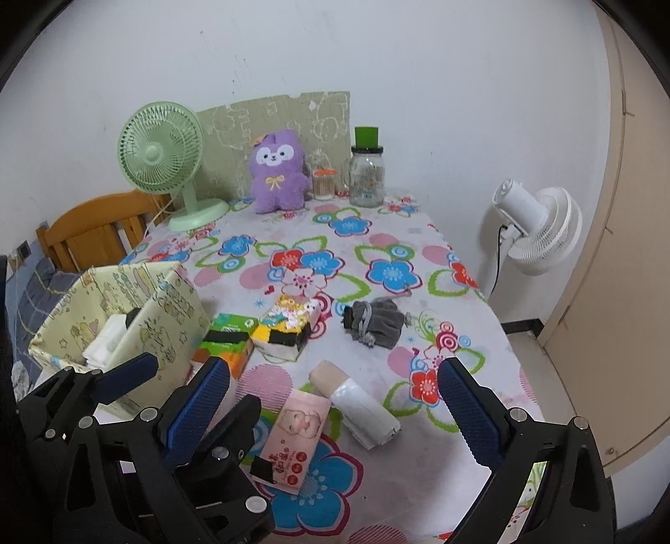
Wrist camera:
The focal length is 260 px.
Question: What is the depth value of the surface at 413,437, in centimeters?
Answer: Close to 18.7 centimeters.

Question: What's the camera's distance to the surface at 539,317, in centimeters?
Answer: Approximately 107.4 centimeters.

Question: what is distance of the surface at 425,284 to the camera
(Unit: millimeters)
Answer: 353 millimeters or so.

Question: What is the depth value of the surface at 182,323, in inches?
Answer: About 9.3 inches from the camera.

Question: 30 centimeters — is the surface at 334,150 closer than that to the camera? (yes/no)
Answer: no

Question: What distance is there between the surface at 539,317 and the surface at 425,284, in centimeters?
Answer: About 125.4 centimeters, straight-line.

